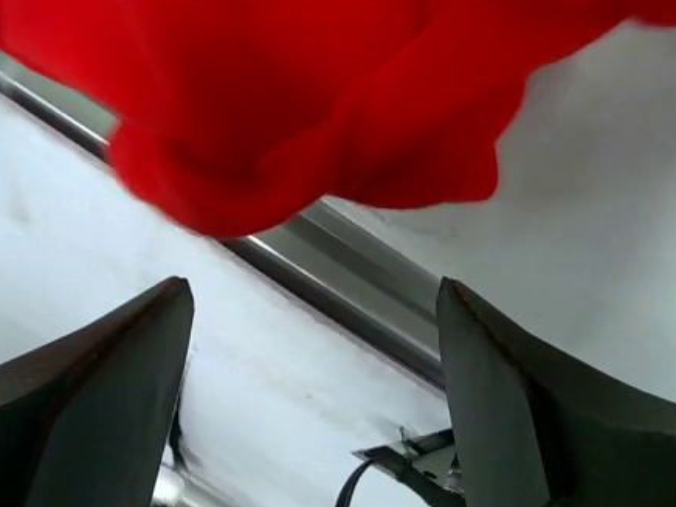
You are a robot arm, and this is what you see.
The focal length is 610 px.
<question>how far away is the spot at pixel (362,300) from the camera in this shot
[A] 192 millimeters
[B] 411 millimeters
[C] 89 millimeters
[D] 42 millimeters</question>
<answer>A</answer>
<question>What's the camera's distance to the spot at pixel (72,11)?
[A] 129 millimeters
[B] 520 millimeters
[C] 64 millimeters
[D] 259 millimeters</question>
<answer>A</answer>
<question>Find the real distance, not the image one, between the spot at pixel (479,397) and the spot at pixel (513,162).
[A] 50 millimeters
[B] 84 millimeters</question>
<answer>A</answer>
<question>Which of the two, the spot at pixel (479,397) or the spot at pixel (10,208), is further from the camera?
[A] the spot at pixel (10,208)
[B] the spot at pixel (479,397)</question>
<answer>A</answer>
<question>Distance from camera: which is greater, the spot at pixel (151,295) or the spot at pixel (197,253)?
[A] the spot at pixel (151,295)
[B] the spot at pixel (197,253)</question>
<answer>B</answer>
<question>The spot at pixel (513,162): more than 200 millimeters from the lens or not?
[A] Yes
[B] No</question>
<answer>B</answer>
